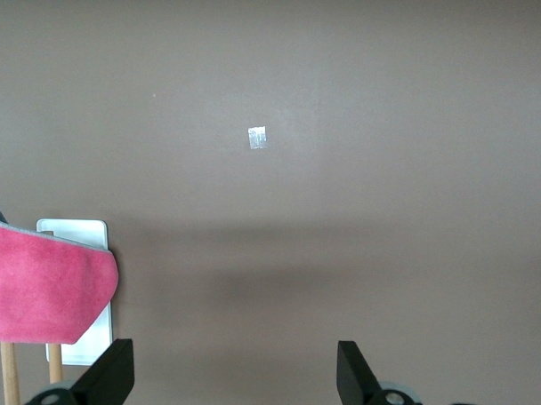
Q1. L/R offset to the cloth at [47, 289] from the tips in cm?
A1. 25.2 cm to the left

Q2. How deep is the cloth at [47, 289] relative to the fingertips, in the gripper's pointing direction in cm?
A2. 25.6 cm

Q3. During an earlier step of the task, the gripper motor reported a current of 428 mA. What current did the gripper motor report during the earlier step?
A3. The gripper motor reported a current of 428 mA.

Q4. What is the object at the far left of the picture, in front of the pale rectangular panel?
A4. It is a piece of pink fabric with a grey edge.

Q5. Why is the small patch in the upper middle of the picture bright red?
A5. The small patch is not red; it is a silvery, whitish colour.

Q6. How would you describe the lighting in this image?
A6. Dim and soft, with blurred shadows.

